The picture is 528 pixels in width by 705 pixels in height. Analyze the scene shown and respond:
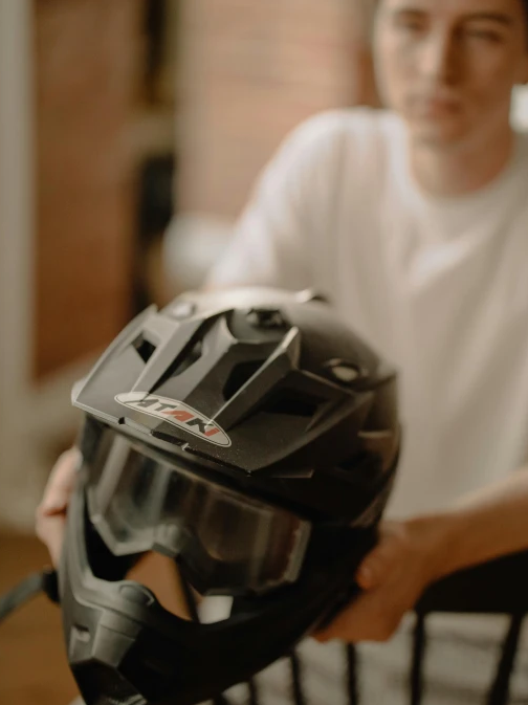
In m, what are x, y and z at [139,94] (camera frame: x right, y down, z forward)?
(-0.36, -0.76, 2.58)

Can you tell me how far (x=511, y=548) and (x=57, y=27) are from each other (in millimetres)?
1739

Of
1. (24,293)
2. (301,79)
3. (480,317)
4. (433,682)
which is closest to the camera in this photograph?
(433,682)

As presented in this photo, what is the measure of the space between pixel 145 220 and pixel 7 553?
1.13 metres

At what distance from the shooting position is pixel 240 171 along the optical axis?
2.53 m

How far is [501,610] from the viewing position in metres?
0.79

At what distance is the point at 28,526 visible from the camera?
6.69ft

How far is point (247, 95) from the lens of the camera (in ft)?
8.05

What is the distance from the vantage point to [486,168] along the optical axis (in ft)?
3.70

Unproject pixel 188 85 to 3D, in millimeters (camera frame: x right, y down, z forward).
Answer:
(-219, -772, 2541)

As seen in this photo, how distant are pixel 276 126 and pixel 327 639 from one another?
1.87 m

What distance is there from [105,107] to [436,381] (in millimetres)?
1527

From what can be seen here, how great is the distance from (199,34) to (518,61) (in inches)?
63.1

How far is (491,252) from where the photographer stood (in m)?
1.14

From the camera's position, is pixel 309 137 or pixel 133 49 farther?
pixel 133 49

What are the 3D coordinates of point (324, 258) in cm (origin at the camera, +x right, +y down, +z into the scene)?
(8, -13, 124)

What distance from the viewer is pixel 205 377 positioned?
0.73 metres

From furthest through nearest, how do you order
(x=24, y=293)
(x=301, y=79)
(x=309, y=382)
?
(x=301, y=79) > (x=24, y=293) > (x=309, y=382)

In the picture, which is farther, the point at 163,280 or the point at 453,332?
the point at 163,280

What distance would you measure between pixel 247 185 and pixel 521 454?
1.59m

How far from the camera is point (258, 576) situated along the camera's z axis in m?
0.76

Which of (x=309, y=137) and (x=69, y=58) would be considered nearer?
(x=309, y=137)

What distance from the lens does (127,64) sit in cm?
242
